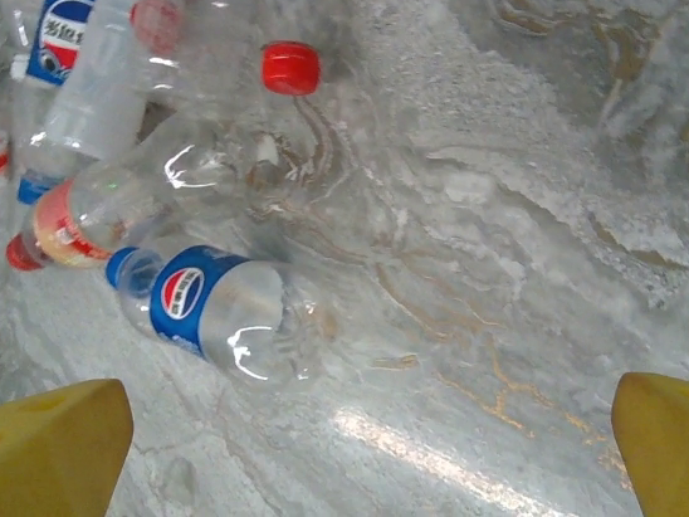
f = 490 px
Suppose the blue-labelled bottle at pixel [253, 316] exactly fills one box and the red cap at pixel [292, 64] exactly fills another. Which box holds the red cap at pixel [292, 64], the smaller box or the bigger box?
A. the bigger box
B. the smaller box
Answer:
B
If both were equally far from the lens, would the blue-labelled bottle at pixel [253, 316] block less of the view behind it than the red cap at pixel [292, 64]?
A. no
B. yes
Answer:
A
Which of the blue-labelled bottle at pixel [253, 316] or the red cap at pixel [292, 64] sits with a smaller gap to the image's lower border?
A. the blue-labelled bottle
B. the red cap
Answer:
A
